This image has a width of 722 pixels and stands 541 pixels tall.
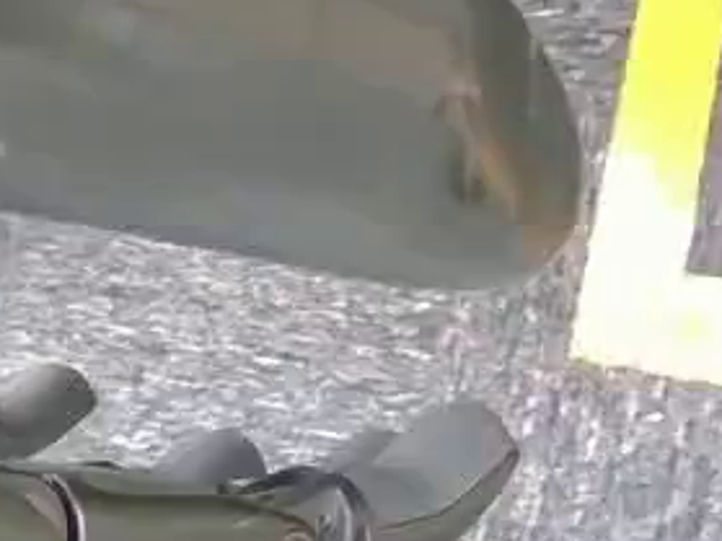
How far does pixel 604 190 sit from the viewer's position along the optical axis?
33.77 inches

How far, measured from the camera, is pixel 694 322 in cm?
79.3

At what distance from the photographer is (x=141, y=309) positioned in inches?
42.65

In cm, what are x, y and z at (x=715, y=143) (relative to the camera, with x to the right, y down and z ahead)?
(24.6, -9.1, 82.0)

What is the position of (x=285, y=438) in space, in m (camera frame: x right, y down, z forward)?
(-0.065, 0.137, 0.943)

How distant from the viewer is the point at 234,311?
1017mm

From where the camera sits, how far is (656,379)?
0.795 m

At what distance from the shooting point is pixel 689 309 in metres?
0.796

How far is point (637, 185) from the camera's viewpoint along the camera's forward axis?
843 millimetres

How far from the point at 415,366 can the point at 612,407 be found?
16.1 cm

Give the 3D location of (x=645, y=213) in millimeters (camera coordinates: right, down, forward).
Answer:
(200, -43, 834)

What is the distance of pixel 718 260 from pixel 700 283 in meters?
0.020

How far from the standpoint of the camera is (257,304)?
1.008 metres

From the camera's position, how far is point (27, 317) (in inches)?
46.00
